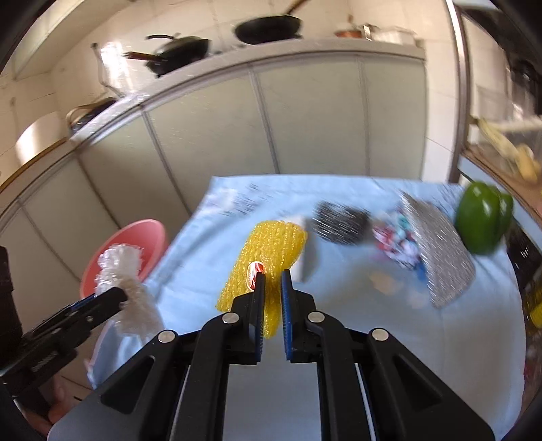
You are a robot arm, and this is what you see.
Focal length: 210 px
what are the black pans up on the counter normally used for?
They're used for cooking food on a stove.
Point (285, 274) and the point @ (268, 251): which is further from the camera?
point @ (268, 251)
Is it the case that point (322, 248) lies farther from the camera than point (220, 383)? Return a boolean.
true
I want to know how far point (285, 48) is from the camera. I need it in inches. Digits only.
20
Guess how far point (115, 312) is from the lens. I need it in inches. Digits only.
5
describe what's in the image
A black gripper holds a yellow cloth over a table with a light blue covering, with a red bowl on the left, grey and patterned cloths and a green pepper on the right, and pans on a curved counter behind.
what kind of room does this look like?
A kitchen
